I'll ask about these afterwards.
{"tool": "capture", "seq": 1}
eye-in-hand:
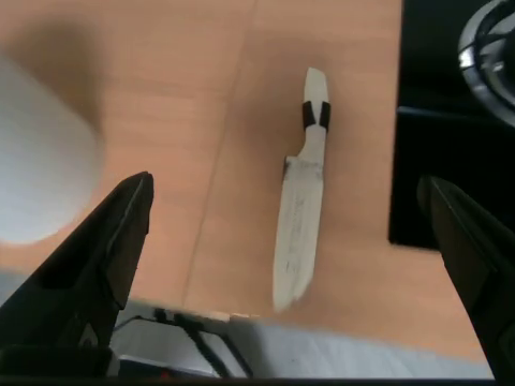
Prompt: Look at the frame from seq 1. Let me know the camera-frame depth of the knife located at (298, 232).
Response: 37.1 centimeters

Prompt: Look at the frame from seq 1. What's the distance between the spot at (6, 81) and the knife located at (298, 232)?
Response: 29.5 centimeters

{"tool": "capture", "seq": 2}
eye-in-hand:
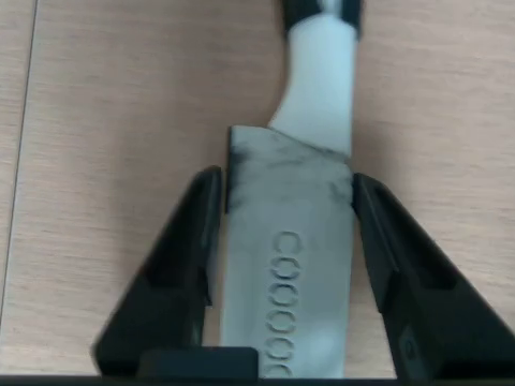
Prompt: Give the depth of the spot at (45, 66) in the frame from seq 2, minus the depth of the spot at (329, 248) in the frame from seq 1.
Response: -22.5 centimeters

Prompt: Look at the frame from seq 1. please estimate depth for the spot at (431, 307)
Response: 34.7 centimeters

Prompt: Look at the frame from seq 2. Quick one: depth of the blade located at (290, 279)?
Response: 11.9 centimeters

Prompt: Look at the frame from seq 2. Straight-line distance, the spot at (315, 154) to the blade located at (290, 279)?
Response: 4.4 centimeters

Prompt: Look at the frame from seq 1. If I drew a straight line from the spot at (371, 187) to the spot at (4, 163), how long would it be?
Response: 35.5 centimeters

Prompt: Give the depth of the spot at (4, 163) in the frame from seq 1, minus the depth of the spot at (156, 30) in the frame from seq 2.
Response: 13.4 centimeters

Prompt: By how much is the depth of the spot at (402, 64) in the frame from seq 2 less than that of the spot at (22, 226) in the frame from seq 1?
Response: 19.1 centimeters

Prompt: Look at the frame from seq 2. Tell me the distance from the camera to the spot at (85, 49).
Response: 15.1 centimeters

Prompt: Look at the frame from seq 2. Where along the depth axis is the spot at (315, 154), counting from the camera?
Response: 12.3 centimeters

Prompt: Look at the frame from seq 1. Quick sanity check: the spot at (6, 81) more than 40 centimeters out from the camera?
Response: no

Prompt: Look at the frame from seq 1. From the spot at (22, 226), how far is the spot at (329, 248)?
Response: 31.5 centimeters

